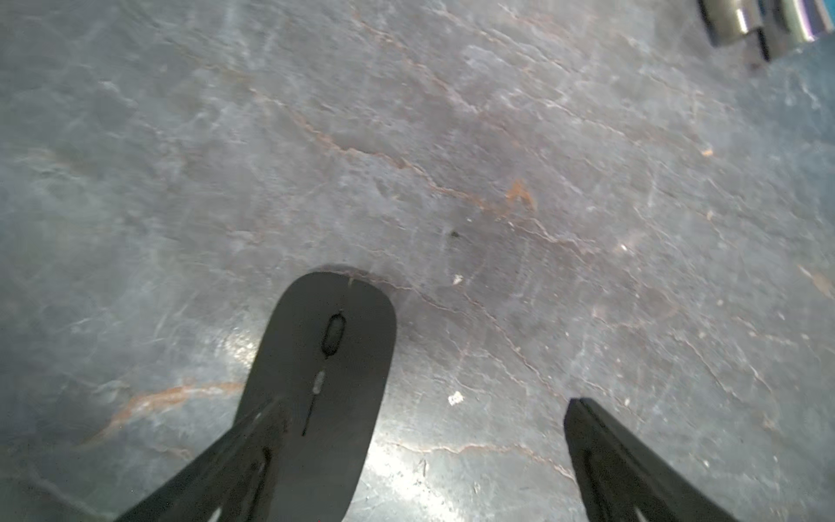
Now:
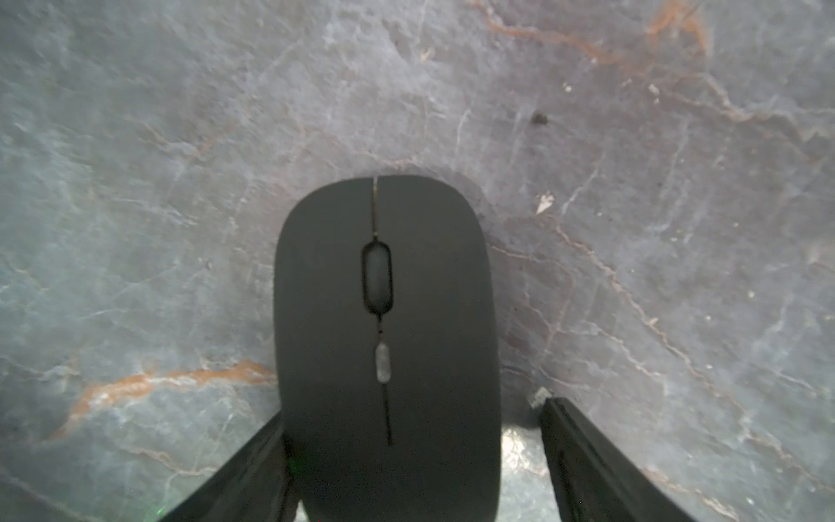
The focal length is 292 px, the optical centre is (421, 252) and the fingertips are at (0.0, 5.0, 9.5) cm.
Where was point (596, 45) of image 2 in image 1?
[482, 200]
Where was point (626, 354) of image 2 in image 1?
[504, 369]
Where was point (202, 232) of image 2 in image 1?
[247, 287]
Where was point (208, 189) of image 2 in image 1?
[255, 260]
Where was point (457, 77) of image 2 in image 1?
[412, 209]
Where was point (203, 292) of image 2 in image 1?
[240, 326]
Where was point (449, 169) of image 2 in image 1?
[405, 257]
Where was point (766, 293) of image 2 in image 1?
[574, 333]
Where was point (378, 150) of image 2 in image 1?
[365, 244]
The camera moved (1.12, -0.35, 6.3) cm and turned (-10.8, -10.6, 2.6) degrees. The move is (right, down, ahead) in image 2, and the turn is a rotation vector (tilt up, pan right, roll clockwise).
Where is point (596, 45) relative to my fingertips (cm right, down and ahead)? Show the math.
Match in image 1: (482, 200)
Lens distortion: small
Corrected for the turn = (482, 200) rotated by (10.8, 10.6, -2.6) degrees = (543, 131)
Shift in y = 131 − 45 = 86 px
Pixels from centre = 131 − 252 = -121 px
Depth = (focal length × move down − pixels from centre × move ahead) / shift = (292 × (-0.35) − (-121) × 6.3) / 86 = (-102.2 − (-762.3)) / 86 = 660.1 / 86 = 7.7 cm
Right of the camera ≈ 4.6 cm
Down from the camera ≈ -5.1 cm
Offset = (right, down, depth) − fingertips = (4.6, -5.1, 7.7) − (0.0, 5.0, 9.5) = (4.6, -10.1, -1.8) cm
If I closed now, would that point be between the fingertips? no
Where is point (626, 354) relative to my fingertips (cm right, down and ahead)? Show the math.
Match in image 1: (504, 369)
Lens distortion: small
Corrected for the turn = (504, 369) rotated by (10.8, 10.6, -2.6) degrees = (564, 310)
Shift in x = 564 − 626 = -62 px
Pixels from centre = 564 − 421 = 143 px
Depth = (focal length × move right − pixels from centre × move ahead) / shift = (292 × 1.12 − 143 × 6.3) / (-62) = (327.04 − 900.9) / (-62) = -573.86 / (-62) = 9.3 cm
Right of the camera ≈ 6.5 cm
Down from the camera ≈ 3.0 cm
Offset = (right, down, depth) − fingertips = (6.5, 3.0, 9.3) − (0.0, 5.0, 9.5) = (6.5, -2.0, -0.2) cm
If I closed now, would that point be between the fingertips? no
